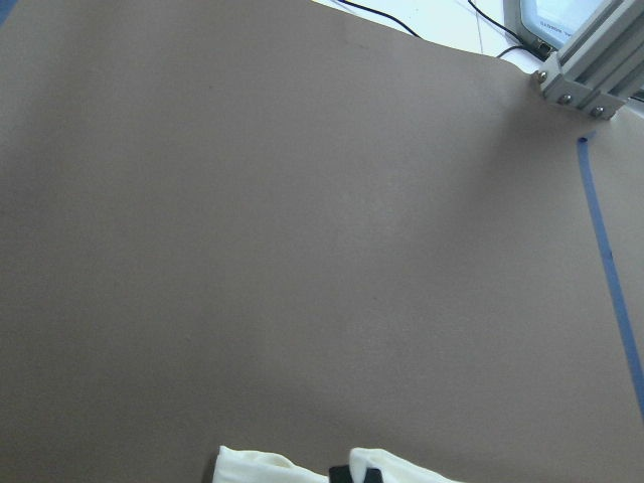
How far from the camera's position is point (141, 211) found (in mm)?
228

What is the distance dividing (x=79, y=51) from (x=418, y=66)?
227 millimetres

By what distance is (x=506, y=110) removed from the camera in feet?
1.182

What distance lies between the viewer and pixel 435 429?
221 mm

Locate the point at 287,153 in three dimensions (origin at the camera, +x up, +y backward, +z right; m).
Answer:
(0.053, -0.273, -0.021)

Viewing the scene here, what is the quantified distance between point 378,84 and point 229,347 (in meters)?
0.213

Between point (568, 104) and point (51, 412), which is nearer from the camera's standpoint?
point (51, 412)

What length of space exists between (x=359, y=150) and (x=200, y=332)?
0.150 metres

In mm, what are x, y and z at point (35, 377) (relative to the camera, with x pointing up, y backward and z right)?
(-52, -181, -112)

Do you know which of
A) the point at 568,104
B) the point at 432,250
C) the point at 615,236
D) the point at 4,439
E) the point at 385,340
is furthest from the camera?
the point at 568,104

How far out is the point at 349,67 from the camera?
1.070 ft

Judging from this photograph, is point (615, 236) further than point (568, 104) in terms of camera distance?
No

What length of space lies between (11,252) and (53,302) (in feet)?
0.098

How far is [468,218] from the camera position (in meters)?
0.293

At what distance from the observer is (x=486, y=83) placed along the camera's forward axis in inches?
14.51

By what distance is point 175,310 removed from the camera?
8.28 inches

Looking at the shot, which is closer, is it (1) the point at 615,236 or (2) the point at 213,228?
(2) the point at 213,228

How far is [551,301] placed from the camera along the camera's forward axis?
28.2 centimetres

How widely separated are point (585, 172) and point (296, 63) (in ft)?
0.754

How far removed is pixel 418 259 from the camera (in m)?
0.266

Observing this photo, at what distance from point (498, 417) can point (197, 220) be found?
18.0 centimetres

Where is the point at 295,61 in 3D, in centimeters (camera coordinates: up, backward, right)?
(12.2, -31.2, -1.8)

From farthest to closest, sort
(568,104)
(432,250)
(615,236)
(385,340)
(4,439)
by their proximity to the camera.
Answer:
(568,104) > (615,236) > (432,250) > (385,340) > (4,439)
